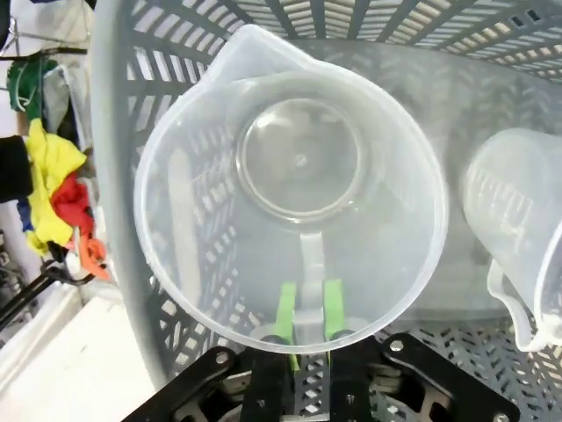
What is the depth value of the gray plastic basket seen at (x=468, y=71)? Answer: Roughly 16.5 centimeters.
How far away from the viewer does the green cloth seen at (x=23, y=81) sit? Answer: Roughly 90.2 centimeters.
